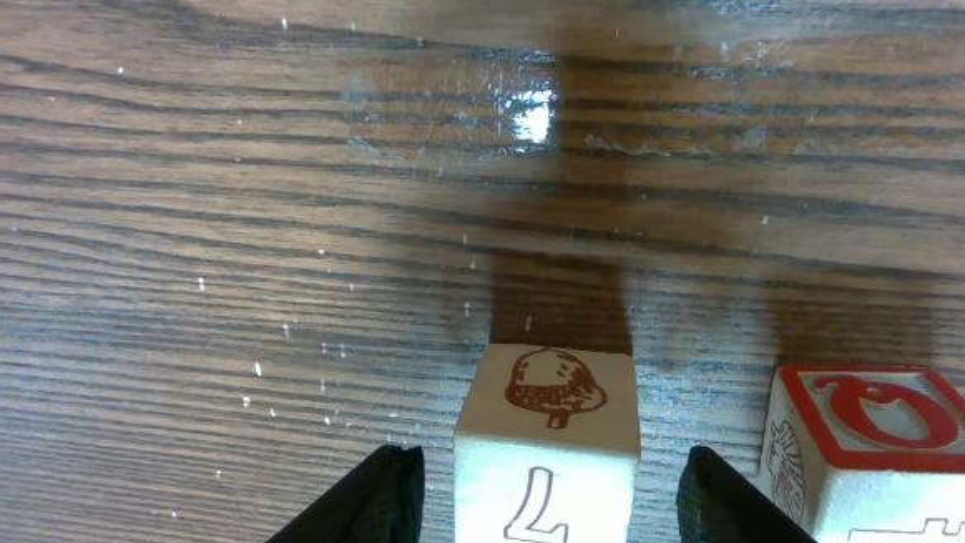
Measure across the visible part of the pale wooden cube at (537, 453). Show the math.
Actual size ≈ 3.0 cm
Endpoints: (453, 442), (636, 467)
Size in pixels = √((636 − 453)² + (467 − 442)²) = 185 px
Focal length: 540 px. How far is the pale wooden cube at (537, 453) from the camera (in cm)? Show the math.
Distance from the camera = focal length × actual size / size in pixels = 540 × 3.0 / 185 = 8.8 cm
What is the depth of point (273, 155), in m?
0.10
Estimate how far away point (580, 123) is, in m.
0.09
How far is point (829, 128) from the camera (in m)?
0.09
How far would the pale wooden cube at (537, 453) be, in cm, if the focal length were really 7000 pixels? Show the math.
Distance from the camera = focal length × actual size / size in pixels = 7000 × 3.0 / 185 = 113.5 cm
